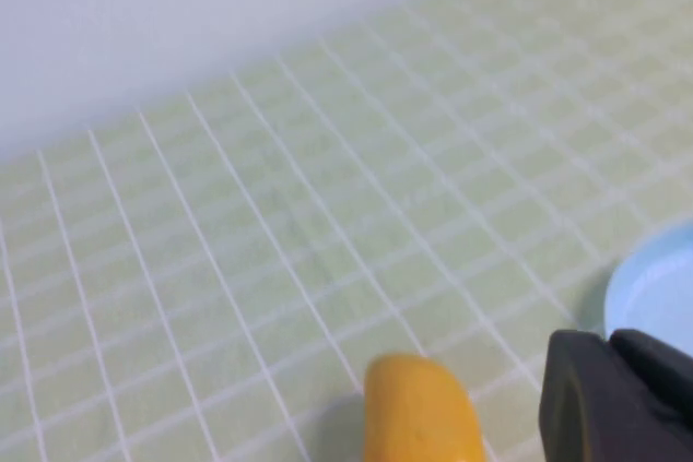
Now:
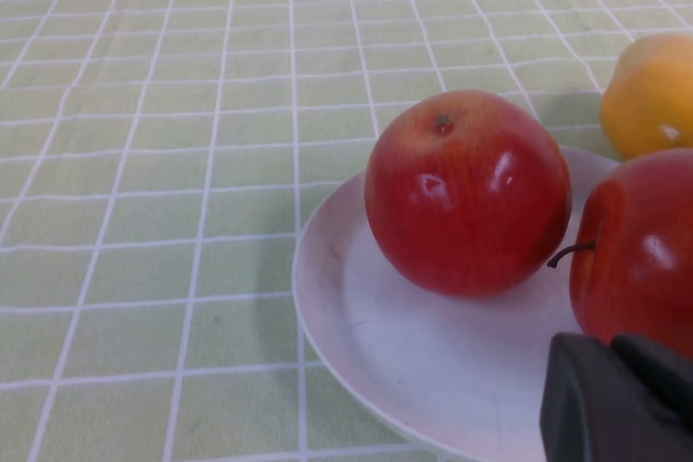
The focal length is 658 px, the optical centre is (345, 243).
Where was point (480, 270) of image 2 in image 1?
out of view
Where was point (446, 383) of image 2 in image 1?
out of view
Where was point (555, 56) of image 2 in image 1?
[310, 342]
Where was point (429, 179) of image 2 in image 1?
out of view
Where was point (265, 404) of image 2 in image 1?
out of view
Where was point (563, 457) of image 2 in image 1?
on the gripper
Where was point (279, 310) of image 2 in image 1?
out of view
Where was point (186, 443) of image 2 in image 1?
out of view
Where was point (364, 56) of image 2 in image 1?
[116, 408]
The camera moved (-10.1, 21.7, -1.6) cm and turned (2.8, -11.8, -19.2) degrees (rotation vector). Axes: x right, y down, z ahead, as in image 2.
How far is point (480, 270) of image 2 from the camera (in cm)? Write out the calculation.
In image 1: out of view, so can't triangulate
Estimated depth ≈ 23.9 cm
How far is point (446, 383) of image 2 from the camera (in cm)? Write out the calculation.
In image 1: out of view, so can't triangulate
Estimated depth ≈ 25.0 cm
